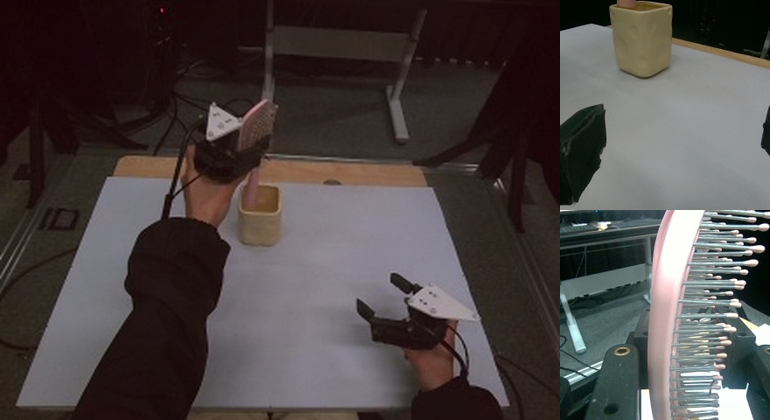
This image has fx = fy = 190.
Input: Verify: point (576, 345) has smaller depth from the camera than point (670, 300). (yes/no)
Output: No.
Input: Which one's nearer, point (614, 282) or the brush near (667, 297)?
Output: Weighing point (614, 282) against the brush near (667, 297) for camera distance, the nearer is the brush near (667, 297).
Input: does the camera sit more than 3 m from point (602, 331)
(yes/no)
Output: No.
